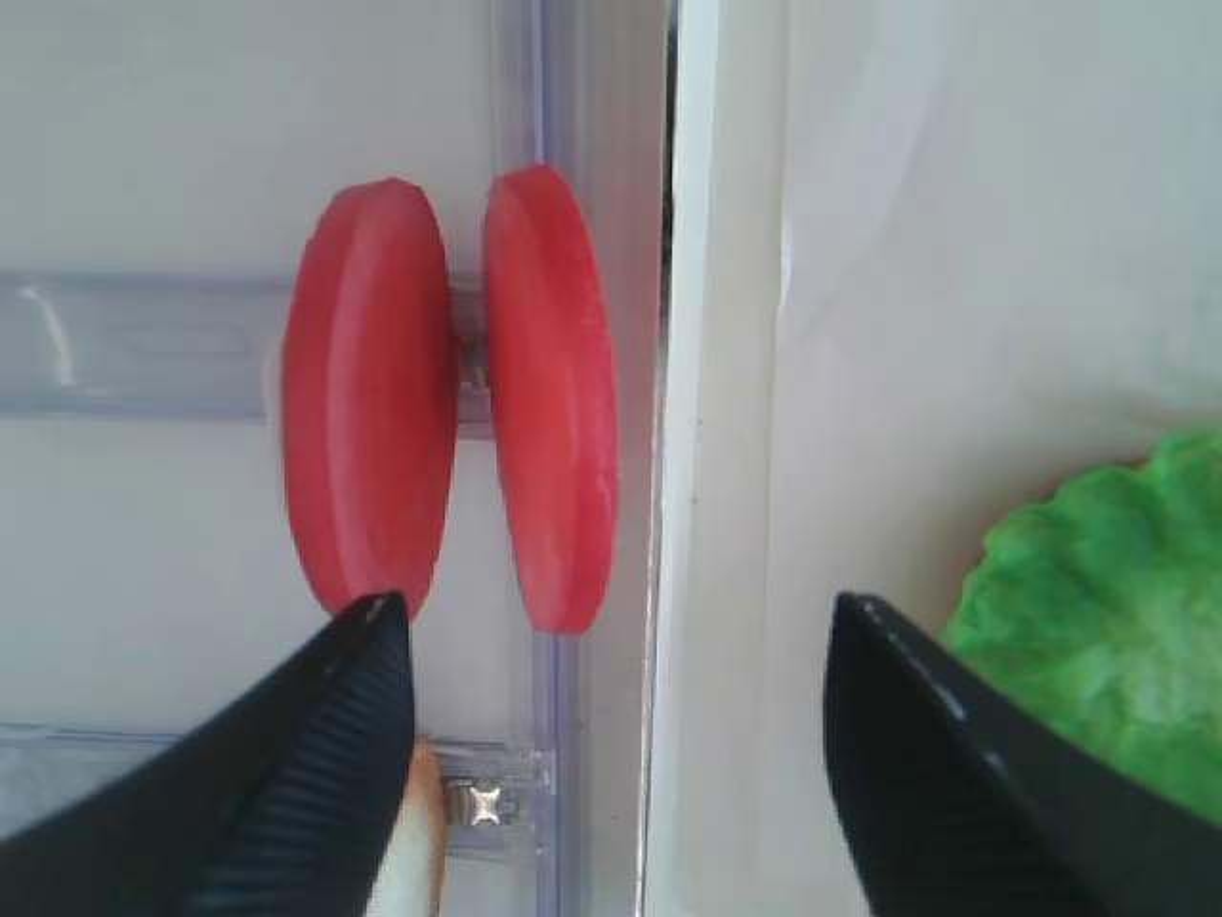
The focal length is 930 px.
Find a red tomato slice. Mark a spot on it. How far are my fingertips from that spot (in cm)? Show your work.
Where the fingertips would meet: pixel (621, 632), depth ~ 12.1 cm
Red tomato slice: pixel (548, 339), depth ~ 13.5 cm
Forward = object depth - fingertip depth = 13.5 - 12.1 = 1.4 cm
Right of the fingertips ~ -1.0 cm
Down from the fingertips ~ -3.9 cm
Straight-line distance = sqrt(forward**2 + right**2 + down**2) = sqrt(1.4**2 + (-1.0)**2 + (-3.9)**2) = 4.3 cm
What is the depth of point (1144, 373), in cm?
20.9
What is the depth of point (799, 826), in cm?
26.0
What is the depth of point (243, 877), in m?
0.07
